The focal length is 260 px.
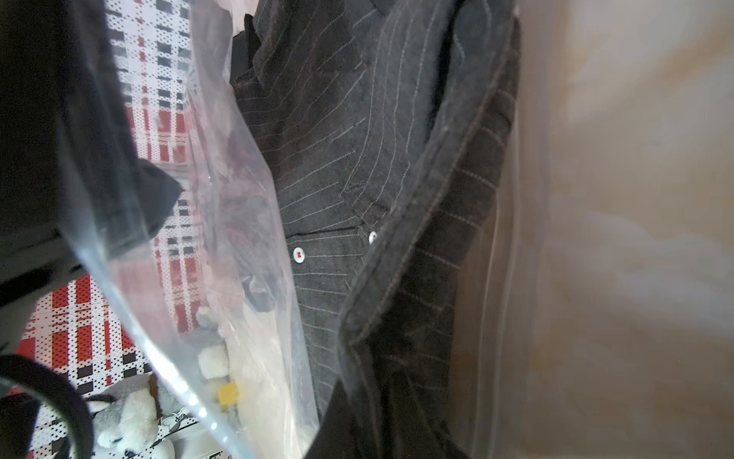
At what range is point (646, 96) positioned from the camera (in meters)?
0.075

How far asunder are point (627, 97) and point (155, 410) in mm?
688

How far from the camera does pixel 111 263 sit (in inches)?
2.60

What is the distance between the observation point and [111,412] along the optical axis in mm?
428

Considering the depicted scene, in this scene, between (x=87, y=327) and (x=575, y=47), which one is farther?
(x=87, y=327)

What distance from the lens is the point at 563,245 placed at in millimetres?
94

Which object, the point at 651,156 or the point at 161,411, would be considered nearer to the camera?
the point at 651,156

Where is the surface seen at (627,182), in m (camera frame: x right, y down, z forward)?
(0.080, -0.013, 0.079)

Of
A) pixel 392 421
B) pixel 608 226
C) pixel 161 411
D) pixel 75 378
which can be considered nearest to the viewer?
pixel 392 421

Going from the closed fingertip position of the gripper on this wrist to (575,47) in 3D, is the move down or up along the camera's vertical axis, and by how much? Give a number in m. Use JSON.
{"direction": "up", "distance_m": 0.106}

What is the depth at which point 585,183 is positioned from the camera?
3.42 inches

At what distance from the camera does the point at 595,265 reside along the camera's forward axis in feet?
0.287

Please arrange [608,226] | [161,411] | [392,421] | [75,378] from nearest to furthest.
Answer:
[392,421] → [608,226] → [161,411] → [75,378]

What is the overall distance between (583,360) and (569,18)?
110 millimetres

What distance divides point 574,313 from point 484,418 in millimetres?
65

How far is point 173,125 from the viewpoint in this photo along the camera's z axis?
1.904 ft

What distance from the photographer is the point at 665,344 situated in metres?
0.077

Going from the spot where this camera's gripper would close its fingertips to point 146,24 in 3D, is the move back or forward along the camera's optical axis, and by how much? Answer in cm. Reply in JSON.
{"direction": "forward", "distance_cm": 32.9}

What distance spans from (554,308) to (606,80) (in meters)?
0.074

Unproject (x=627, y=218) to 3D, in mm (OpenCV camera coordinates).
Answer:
(81, -2, 80)

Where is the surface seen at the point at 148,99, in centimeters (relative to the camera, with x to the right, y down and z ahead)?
(-42.7, -22.9, 49.9)

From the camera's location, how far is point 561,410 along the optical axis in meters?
0.098

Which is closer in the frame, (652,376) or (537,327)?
(652,376)

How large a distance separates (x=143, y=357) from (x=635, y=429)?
82.2 cm

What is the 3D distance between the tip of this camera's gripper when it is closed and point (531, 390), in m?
0.068

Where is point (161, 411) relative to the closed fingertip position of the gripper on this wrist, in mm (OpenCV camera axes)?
(-377, 263, 371)

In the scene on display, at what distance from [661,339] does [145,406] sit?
0.661 metres
